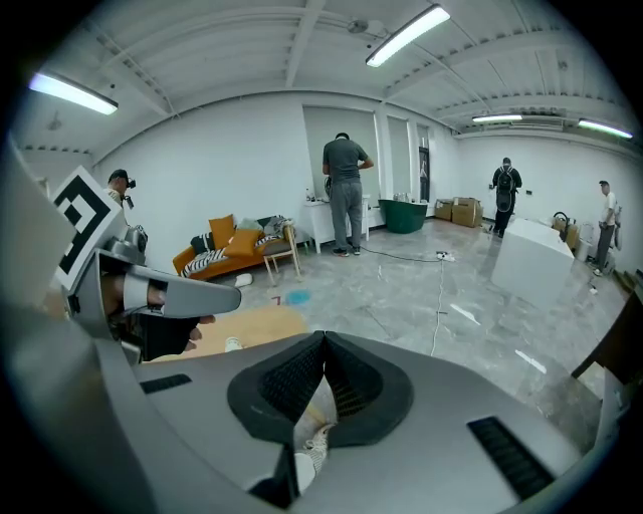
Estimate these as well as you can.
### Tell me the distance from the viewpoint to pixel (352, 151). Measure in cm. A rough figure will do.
159 centimetres

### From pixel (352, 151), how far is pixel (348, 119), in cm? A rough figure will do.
147 centimetres

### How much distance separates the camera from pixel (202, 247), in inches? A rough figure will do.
80 inches

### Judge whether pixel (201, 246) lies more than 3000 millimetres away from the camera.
Nope

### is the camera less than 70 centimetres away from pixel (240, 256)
Nope

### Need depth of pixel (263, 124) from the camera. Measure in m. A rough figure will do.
1.79 metres

